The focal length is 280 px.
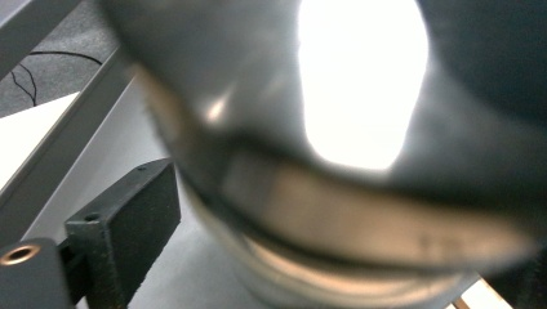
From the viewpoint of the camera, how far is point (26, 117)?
29.8 cm

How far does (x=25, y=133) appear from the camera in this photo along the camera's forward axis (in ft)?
0.94

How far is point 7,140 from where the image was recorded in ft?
0.92

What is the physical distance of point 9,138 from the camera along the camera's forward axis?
11.11 inches
